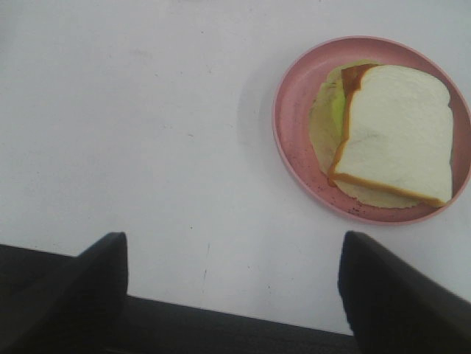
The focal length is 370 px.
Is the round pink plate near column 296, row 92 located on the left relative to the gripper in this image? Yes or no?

no

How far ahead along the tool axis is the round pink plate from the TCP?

About 303 mm along the axis.

